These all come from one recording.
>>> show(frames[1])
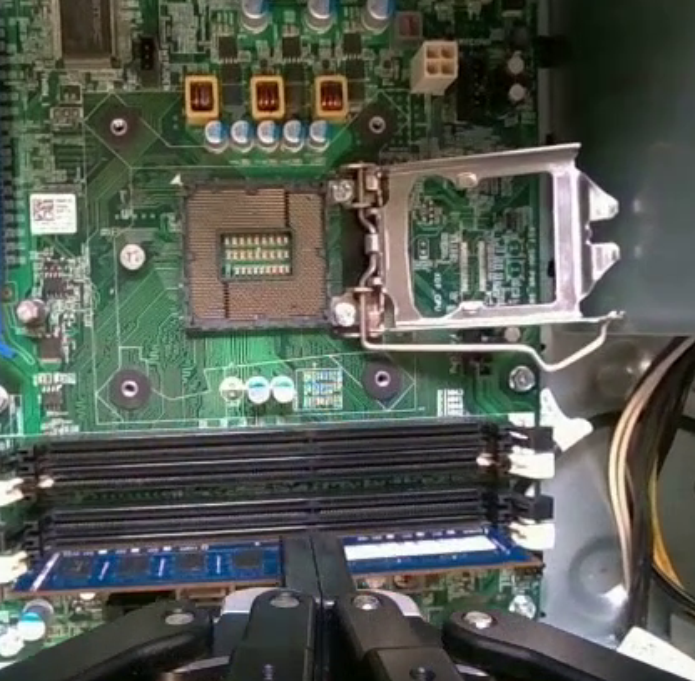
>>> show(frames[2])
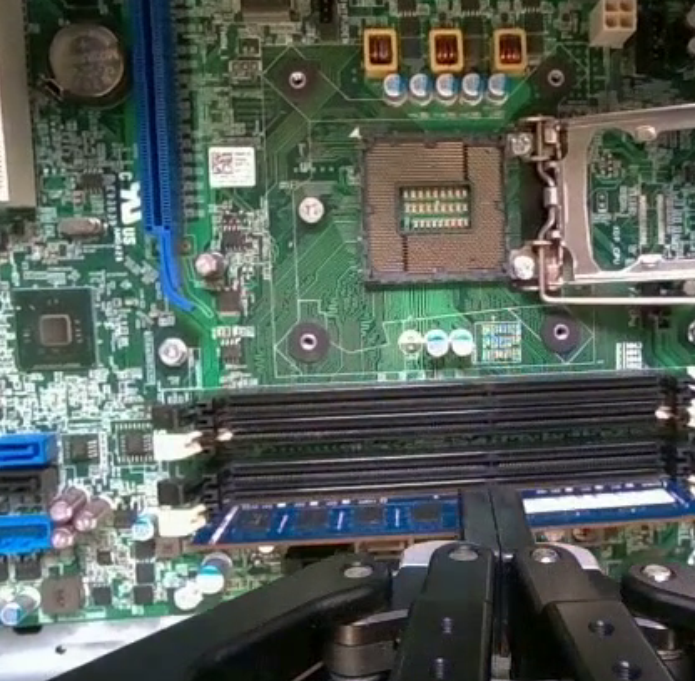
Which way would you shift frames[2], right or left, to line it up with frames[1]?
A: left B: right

A

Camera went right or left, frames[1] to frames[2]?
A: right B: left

B

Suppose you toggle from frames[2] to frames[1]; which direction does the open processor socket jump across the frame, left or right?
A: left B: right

A

